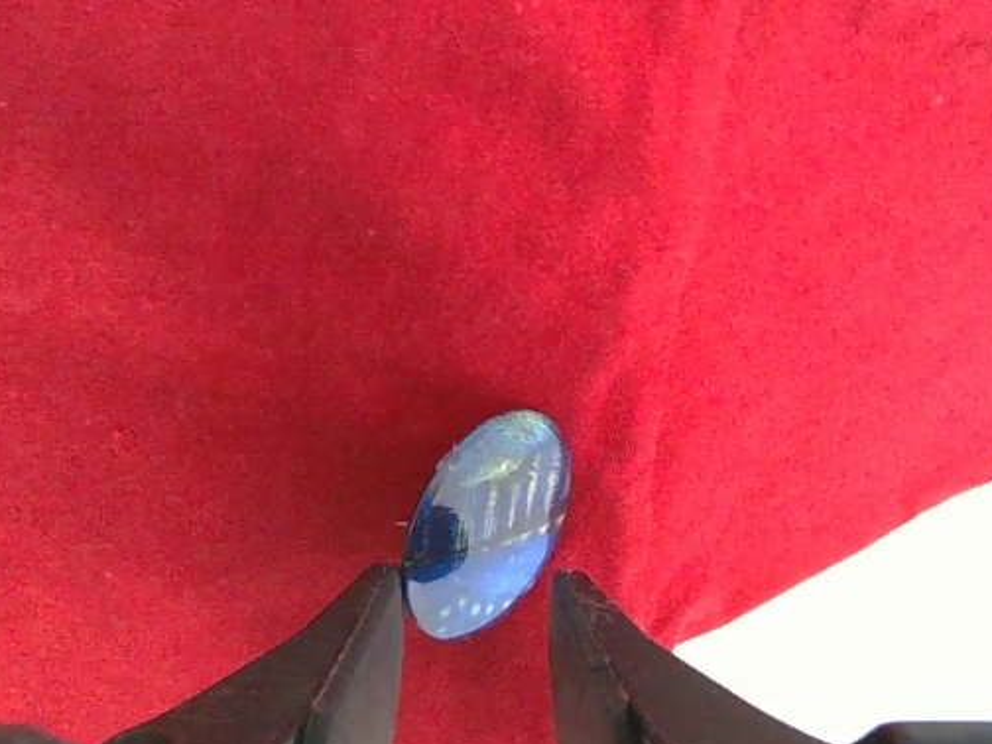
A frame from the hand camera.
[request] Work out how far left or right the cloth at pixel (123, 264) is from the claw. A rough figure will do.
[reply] left: 5 cm
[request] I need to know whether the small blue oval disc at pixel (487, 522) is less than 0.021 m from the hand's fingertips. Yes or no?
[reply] yes
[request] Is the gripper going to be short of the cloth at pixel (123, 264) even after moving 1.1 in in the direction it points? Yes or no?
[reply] no
